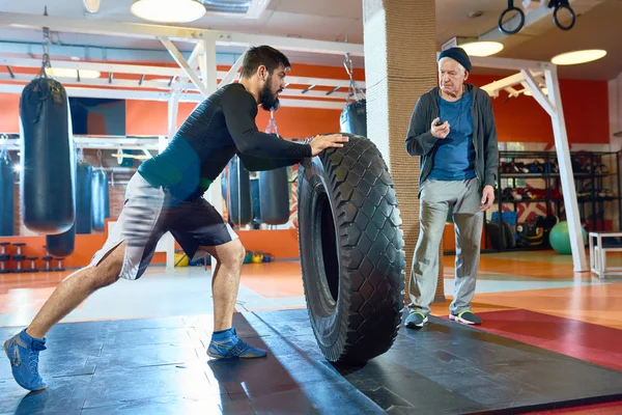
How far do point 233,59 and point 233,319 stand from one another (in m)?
7.12

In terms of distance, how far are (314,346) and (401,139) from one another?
2.00 meters

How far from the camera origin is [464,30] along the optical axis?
912 centimetres

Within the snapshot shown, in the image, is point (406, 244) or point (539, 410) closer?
point (539, 410)

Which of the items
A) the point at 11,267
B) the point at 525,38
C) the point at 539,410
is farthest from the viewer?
the point at 11,267

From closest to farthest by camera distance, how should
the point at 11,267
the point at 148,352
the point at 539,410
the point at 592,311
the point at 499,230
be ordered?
the point at 539,410, the point at 148,352, the point at 592,311, the point at 11,267, the point at 499,230

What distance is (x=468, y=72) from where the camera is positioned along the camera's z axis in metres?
3.10

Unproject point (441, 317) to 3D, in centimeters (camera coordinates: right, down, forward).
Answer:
(80, 68, 326)

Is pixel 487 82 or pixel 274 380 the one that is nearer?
pixel 274 380

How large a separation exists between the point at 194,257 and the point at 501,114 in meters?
10.2

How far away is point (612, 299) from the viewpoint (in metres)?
4.18

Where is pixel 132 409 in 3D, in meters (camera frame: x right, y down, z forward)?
(-0.58, 0.66, 1.73)

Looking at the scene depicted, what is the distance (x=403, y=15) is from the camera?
160 inches

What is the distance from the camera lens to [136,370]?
86.4 inches

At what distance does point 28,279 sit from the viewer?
750 centimetres

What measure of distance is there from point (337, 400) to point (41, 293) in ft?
16.8

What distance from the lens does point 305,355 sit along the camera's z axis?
238 cm

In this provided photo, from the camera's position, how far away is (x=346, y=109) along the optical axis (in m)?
5.50

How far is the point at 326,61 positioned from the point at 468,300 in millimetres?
7802

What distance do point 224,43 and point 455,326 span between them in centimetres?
396

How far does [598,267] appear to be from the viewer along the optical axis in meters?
5.84

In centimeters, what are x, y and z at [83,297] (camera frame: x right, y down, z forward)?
(-90, 36, 211)

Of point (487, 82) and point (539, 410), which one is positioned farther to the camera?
point (487, 82)
